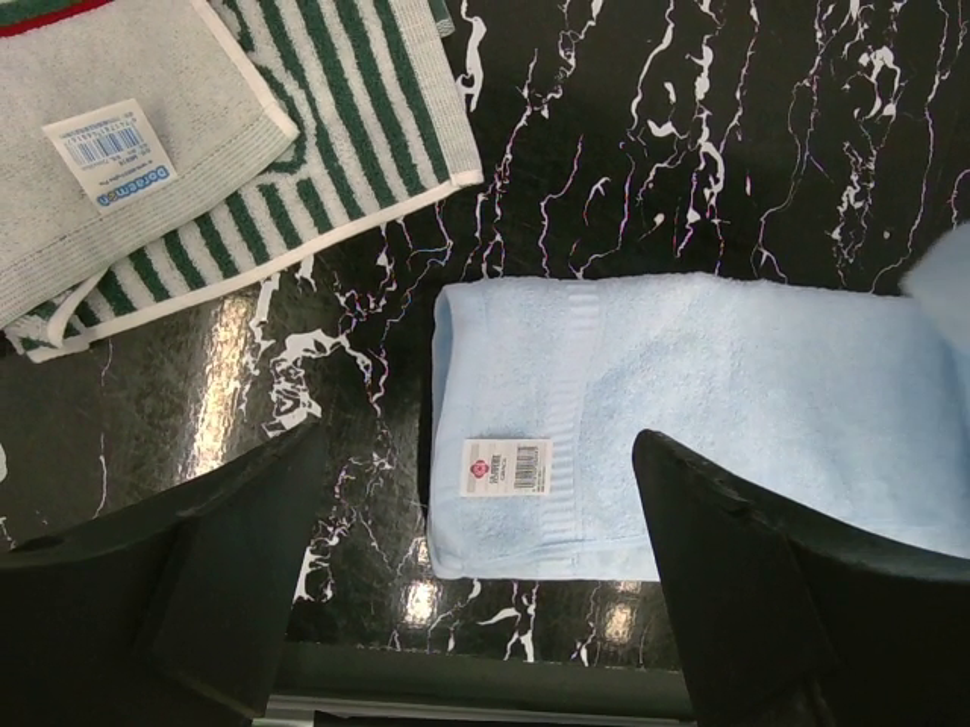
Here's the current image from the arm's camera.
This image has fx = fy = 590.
- Would the centre of the photo get closer to the cloth at column 167, row 53 if the cloth at column 167, row 53 were nudged slightly rightward?
- Yes
- Would a person facing the camera need to reach to their left to get the cloth at column 167, row 53?
- No
